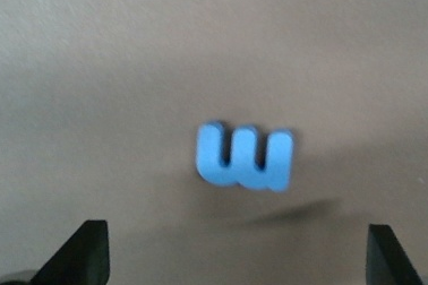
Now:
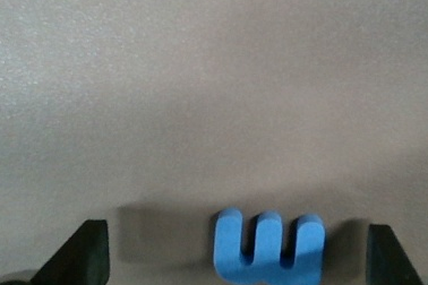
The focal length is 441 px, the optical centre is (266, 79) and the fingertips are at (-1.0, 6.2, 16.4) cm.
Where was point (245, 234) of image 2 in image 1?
[223, 140]
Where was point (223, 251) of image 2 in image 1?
[205, 155]
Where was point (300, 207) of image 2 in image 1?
[274, 121]
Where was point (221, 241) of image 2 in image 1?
[203, 146]
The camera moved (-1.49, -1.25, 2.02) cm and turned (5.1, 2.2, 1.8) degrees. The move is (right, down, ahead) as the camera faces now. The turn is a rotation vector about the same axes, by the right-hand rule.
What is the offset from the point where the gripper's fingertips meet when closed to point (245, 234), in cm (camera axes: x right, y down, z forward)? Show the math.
Same point in image 1: (223, 140)
Lens distortion: small
Without the rotation = (223, 140) rotated by (-5.1, -2.2, -1.8) degrees = (208, 183)
Shift in y = 183 - 234 = -51 px
Pixels from centre = 183 - 79 = 104 px
Depth = (focal length · move down - pixels from centre · move ahead) / shift = (441 · (-1.25) - 104 · 2.02) / (-51) = (-551.25 - 210.08) / (-51) = -761.33 / (-51) = 14.9 cm
Right of the camera = (x - centre x) · depth / focal length = (245 - 266) · 14.9 / 441 = -0.7 cm
Down from the camera = (y - centre y) · depth / focal length = (234 - 79) · 14.9 / 441 = 5.2 cm
From the fingertips = (right, down, depth) - fingertips = (-0.7, 5.2, 14.9) - (-1.0, 6.2, 16.4) = (0.3, -1.0, -1.5) cm
Between the fingers? maybe
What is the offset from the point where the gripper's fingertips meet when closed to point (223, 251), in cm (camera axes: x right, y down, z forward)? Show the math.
Same point in image 1: (205, 155)
Lens distortion: small
Without the rotation = (205, 155) rotated by (-5.1, -2.2, -1.8) degrees = (189, 199)
Shift in y = 199 - 251 = -52 px
Pixels from centre = 199 - 79 = 120 px
Depth = (focal length · move down - pixels from centre · move ahead) / shift = (441 · (-1.25) - 120 · 2.02) / (-52) = (-551.25 - 242.4) / (-52) = -793.65 / (-52) = 15.3 cm
Right of the camera = (x - centre x) · depth / focal length = (223 - 266) · 15.3 / 441 = -1.5 cm
Down from the camera = (y - centre y) · depth / focal length = (251 - 79) · 15.3 / 441 = 6.0 cm
From the fingertips = (right, down, depth) - fingertips = (-1.5, 6.0, 15.3) - (-1.0, 6.2, 16.4) = (-0.5, -0.2, -1.1) cm
Between the fingers? yes
